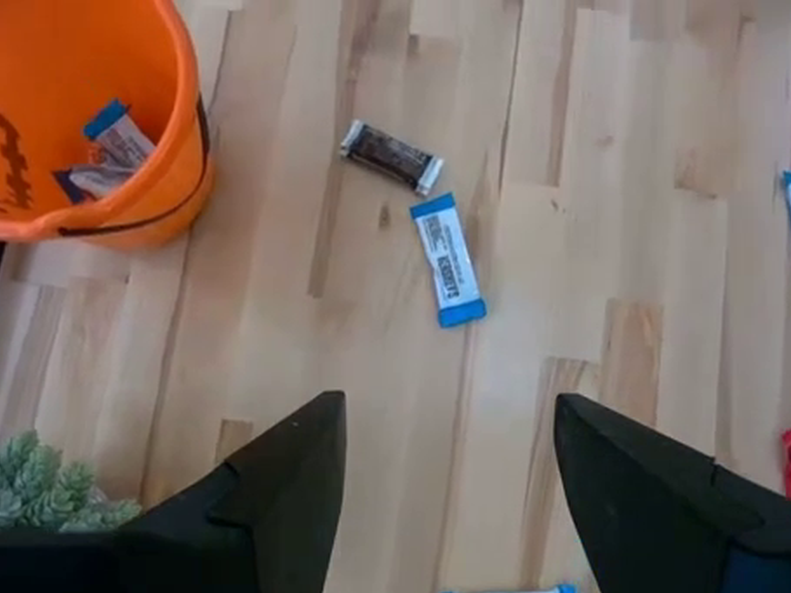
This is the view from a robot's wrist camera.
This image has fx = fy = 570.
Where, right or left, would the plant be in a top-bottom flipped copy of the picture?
left
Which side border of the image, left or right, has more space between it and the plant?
right
